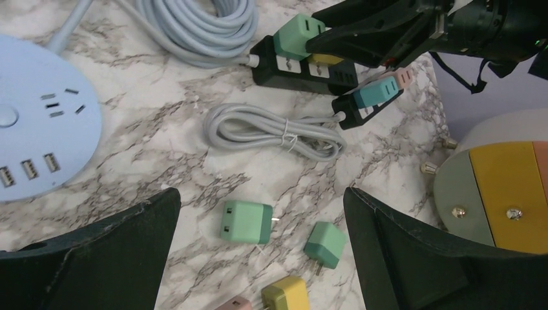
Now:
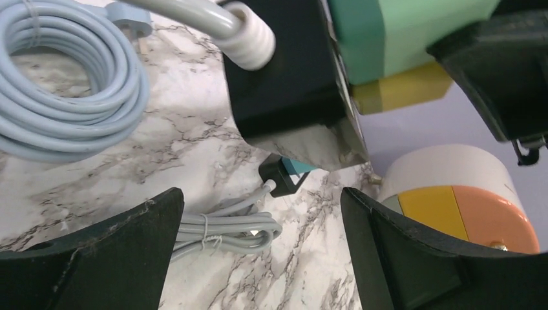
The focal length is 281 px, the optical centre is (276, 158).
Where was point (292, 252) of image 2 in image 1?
[354, 180]
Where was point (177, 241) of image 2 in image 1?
[264, 133]
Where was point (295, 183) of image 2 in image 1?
[363, 118]
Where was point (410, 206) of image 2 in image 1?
[481, 161]
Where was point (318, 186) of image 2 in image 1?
[386, 134]
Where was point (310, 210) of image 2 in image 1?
[375, 152]
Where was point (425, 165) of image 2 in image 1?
[507, 125]
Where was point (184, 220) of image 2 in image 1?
[270, 117]
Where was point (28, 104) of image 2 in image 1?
[188, 14]
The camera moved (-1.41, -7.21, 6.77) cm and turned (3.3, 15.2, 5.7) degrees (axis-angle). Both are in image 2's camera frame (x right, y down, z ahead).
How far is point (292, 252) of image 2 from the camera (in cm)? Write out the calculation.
In image 1: (354, 180)
Lens distortion: small
Without the rotation = (354, 180) rotated by (-3.3, -15.2, -5.7) degrees = (280, 191)
Shift in y = 191 - 252 = -61 px
Pixels from centre = 191 - 158 = 33 px
Depth = (focal length * move down - pixels from centre * move ahead) / shift = (281 * (-7.21) - 33 * 6.77) / (-61) = (-2026.01 - 223.41) / (-61) = -2249.42 / (-61) = 36.9 cm
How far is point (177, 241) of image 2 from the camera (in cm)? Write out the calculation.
In image 1: (264, 133)
Lens distortion: small
Without the rotation = (264, 133) rotated by (-3.3, -15.2, -5.7) degrees = (185, 154)
Shift in y = 154 - 241 = -87 px
Pixels from centre = 154 - 158 = -4 px
Depth = (focal length * move down - pixels from centre * move ahead) / shift = (281 * (-7.21) - (-4) * 6.77) / (-87) = (-2026.01 - (-27.08)) / (-87) = -1998.93 / (-87) = 23.0 cm
